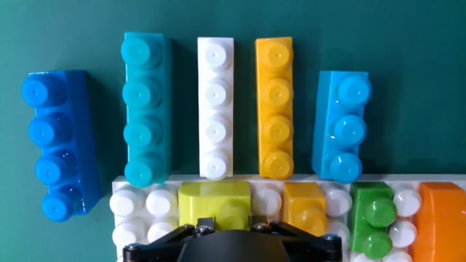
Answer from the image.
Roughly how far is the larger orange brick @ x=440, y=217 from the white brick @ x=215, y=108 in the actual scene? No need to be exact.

22 centimeters.

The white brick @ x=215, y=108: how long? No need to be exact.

12 centimeters.

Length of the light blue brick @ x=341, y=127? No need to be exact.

9 centimeters.

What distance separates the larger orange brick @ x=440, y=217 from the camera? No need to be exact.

29 centimeters.

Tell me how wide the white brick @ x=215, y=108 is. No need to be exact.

3 centimeters.

